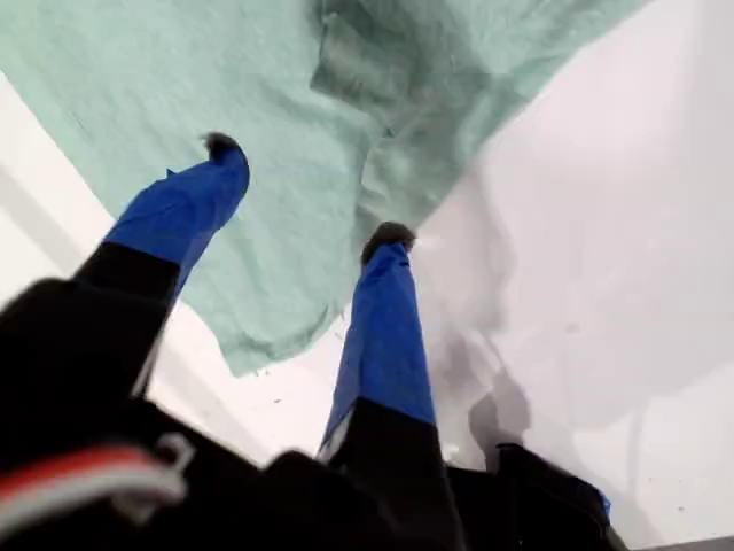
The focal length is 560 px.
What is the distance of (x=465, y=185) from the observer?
26.6 cm

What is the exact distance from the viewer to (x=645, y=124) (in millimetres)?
214

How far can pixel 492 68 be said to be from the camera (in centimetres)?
22.0

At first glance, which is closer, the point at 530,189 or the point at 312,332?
the point at 530,189

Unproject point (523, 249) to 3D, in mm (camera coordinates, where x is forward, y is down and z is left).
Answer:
(270, -13, -77)

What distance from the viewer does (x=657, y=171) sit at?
222 mm

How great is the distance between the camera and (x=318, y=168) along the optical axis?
28.7cm

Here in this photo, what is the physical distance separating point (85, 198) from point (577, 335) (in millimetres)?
292

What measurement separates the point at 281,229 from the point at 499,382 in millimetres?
150

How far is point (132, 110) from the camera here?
0.30 meters

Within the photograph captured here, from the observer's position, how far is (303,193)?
0.30 m

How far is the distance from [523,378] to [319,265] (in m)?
0.13

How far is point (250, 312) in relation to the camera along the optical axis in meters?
0.35

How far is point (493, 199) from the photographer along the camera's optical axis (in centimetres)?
26.4

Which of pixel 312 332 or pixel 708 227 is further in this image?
pixel 312 332

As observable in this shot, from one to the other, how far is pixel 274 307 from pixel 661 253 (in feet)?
0.69

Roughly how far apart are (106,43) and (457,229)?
0.660 feet

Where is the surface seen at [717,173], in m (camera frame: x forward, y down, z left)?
(0.215, -0.039, -0.134)

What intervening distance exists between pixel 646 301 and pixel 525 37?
0.13m

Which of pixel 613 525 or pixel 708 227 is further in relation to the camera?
pixel 613 525

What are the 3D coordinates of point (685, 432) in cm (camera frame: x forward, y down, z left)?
(27.4, 7.5, -15.5)
